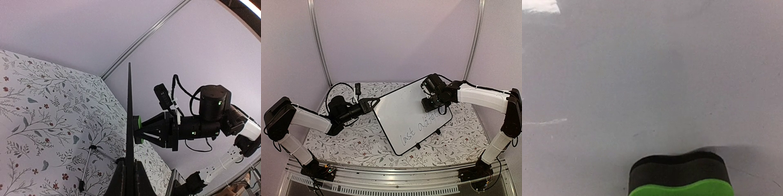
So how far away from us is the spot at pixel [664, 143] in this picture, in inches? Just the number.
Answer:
3.1
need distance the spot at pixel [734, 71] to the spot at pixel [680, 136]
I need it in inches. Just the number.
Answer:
1.2
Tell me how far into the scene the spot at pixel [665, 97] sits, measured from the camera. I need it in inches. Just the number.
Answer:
2.8
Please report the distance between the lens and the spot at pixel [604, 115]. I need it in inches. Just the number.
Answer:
2.8
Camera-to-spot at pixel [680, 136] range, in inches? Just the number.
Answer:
3.1
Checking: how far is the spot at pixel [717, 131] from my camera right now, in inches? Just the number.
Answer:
3.1
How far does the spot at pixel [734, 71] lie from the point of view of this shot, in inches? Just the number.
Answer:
2.7
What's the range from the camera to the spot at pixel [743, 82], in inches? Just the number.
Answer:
2.8
